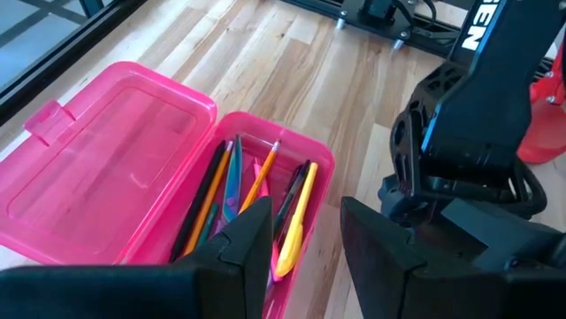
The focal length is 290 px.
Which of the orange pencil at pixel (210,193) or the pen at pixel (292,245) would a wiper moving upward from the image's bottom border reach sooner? The pen
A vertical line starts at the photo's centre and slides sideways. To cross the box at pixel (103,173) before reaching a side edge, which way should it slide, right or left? Left
